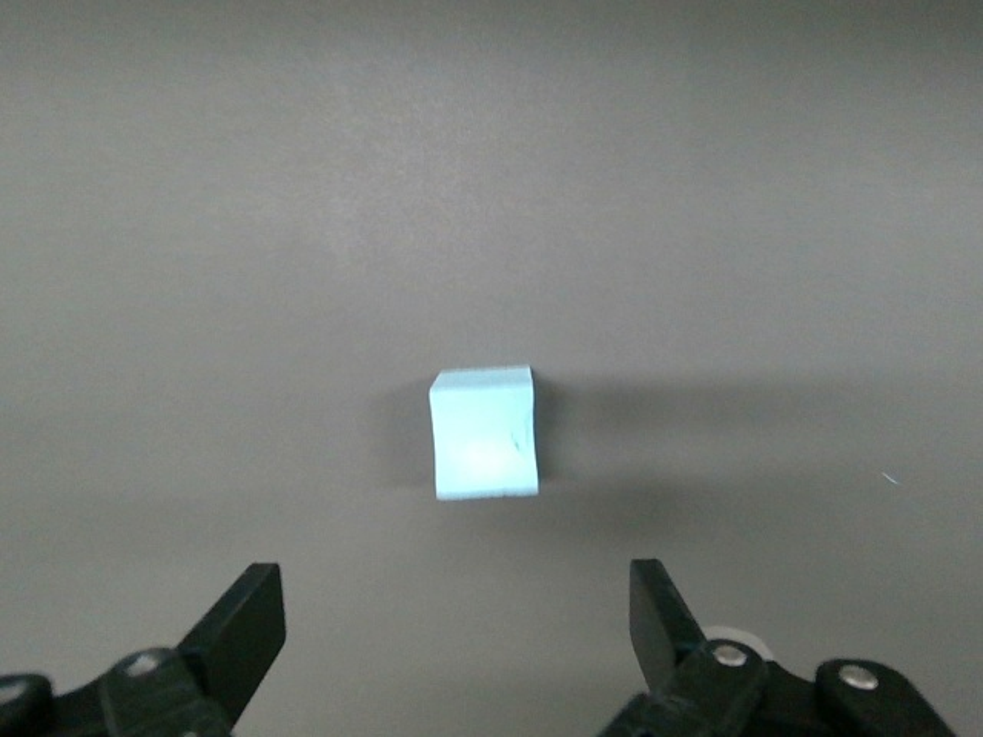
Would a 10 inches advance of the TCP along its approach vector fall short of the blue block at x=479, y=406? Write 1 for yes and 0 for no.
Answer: 0
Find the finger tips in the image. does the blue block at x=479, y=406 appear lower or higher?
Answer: higher
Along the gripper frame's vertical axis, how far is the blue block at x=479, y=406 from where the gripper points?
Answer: up by 1.2 inches
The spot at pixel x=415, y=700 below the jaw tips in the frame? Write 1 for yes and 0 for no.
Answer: 1
